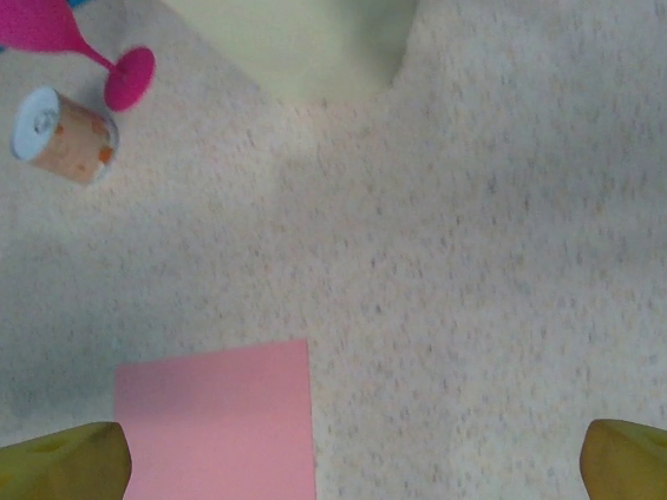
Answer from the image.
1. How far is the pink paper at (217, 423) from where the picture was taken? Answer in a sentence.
The estimated depth of the pink paper at (217, 423) from the camera is 33.8 cm.
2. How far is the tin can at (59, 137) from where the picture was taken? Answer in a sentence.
The estimated depth of the tin can at (59, 137) from the camera is 41.8 cm.
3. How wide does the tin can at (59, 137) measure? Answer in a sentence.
For the tin can at (59, 137), the width is 9.5 cm.
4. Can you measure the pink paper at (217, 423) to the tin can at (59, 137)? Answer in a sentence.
From the pink paper at (217, 423) to the tin can at (59, 137) it is 30.0 cm.
